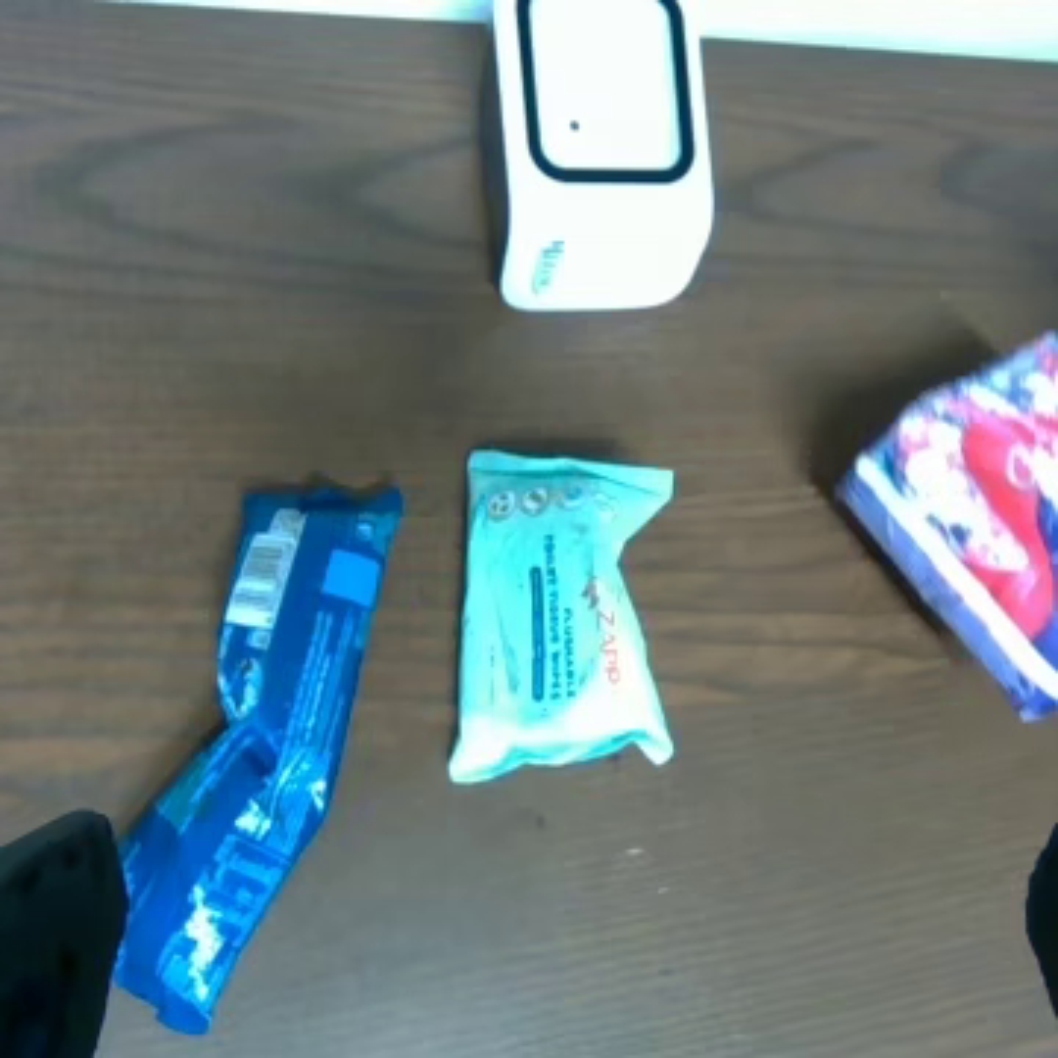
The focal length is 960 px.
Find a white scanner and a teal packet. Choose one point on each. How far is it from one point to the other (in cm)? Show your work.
White scanner: pixel (601, 174), depth: about 38.5 cm
Teal packet: pixel (559, 703), depth: about 34.2 cm
Difference across the image: about 20.6 cm
Depth difference = 38.5 - 34.2 = 4.3 cm
Straight-line distance = sqrt(difference across the image^2 + depth difference^2) = sqrt(20.6^2 + 4.3^2) = 21.0 cm
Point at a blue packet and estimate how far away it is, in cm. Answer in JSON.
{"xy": [227, 827], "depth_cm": 30.8}
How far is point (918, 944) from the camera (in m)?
0.383
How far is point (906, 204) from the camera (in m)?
0.510
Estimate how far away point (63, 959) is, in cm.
8.5
